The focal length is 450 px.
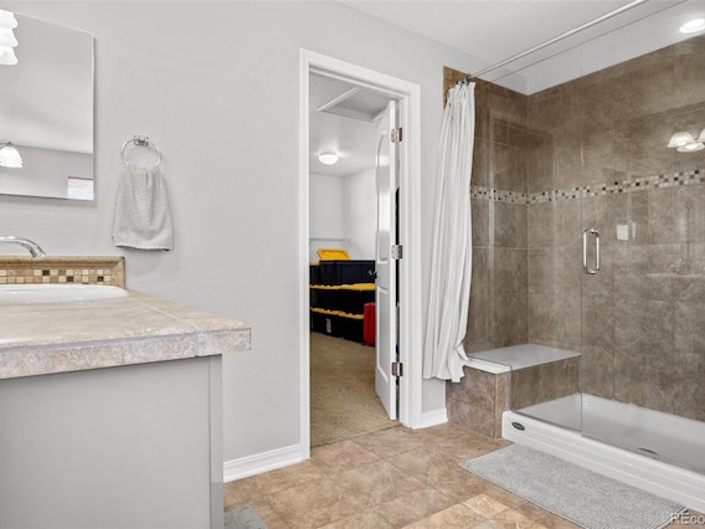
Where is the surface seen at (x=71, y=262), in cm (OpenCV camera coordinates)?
(-110, -1, 176)

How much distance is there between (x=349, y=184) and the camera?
25.2ft

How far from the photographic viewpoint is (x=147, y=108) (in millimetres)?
1954

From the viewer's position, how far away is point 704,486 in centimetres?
184

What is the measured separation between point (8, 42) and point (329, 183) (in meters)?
6.11

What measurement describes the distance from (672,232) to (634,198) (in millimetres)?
295

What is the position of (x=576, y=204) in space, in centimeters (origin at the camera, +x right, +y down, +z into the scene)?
(148, -40, 297)

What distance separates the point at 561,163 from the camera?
3.06m

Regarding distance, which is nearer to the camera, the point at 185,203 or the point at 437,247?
the point at 185,203

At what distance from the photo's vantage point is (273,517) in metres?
1.83

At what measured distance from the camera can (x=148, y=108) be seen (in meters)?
1.96

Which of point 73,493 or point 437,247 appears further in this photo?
point 437,247

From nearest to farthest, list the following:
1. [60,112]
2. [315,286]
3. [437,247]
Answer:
1. [60,112]
2. [437,247]
3. [315,286]

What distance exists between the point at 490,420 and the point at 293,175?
1.82 metres

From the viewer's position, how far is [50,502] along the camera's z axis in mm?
627

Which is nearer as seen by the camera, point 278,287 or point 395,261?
point 278,287

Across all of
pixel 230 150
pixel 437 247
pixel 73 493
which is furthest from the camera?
pixel 437 247

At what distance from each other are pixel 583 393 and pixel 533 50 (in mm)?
2030

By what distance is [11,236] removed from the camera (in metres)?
1.67

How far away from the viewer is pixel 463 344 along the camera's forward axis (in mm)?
2976

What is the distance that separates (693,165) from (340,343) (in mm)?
4100

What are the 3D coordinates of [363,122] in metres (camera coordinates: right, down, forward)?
(0.11, -1.51, 4.78)

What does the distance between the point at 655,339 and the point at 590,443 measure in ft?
2.56
